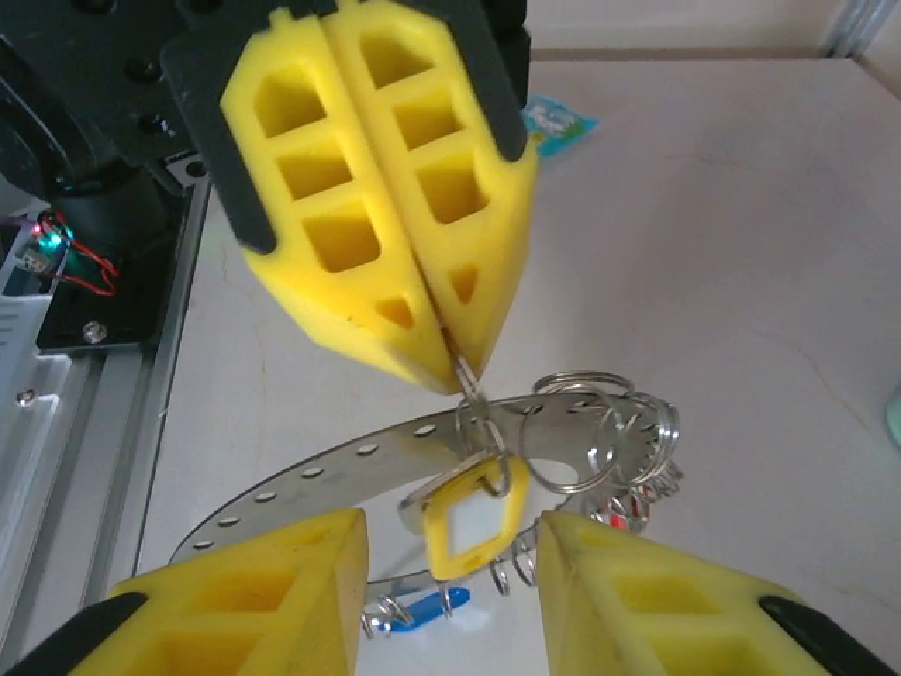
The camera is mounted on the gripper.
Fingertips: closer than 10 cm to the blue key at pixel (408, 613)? No.
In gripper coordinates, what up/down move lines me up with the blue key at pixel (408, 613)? Down 16.0 cm.
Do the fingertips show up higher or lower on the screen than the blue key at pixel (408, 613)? Higher.
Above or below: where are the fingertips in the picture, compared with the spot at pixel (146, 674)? Above.
